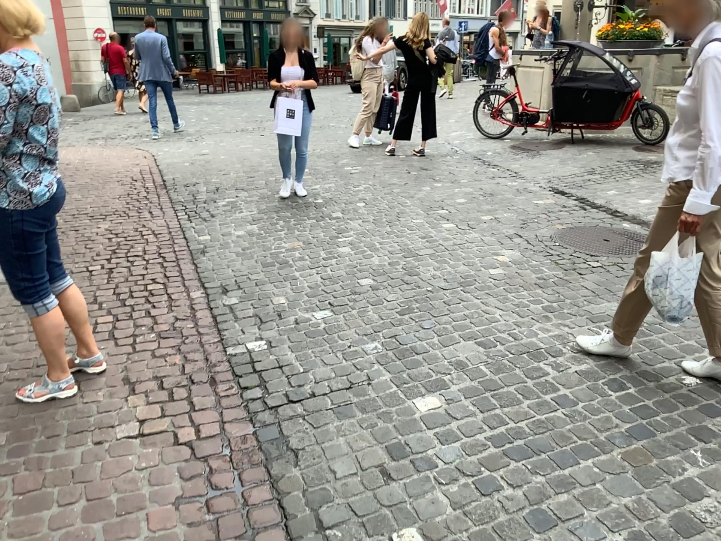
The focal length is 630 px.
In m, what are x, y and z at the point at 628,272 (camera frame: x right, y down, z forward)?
(1.65, 0.01, 3.88)

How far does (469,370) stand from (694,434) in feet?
2.96

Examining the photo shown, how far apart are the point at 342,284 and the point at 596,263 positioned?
1.64 metres

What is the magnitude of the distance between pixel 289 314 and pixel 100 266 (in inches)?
65.3

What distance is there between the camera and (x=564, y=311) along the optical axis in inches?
131

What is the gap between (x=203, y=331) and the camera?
3333 mm

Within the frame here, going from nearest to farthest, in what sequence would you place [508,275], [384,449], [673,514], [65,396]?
[673,514]
[384,449]
[65,396]
[508,275]

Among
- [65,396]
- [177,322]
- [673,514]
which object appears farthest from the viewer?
[177,322]

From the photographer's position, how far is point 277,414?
2.59 meters

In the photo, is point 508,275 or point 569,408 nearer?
point 569,408

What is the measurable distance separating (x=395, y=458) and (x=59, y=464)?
1.23 metres

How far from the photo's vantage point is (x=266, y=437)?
8.01ft

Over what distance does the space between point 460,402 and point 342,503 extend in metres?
0.72

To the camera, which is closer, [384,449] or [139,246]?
[384,449]

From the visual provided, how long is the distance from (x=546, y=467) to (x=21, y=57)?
2351 mm

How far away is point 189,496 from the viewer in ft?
6.97

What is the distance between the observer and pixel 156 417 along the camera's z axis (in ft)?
8.43

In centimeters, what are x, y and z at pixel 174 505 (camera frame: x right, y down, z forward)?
(-62, 78, 208)

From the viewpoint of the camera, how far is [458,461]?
2234mm

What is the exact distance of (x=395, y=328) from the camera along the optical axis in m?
3.23

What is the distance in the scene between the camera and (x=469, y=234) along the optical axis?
466 centimetres

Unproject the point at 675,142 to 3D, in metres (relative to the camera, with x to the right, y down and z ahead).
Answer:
(1.21, -0.49, 2.43)

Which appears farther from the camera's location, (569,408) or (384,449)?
(569,408)
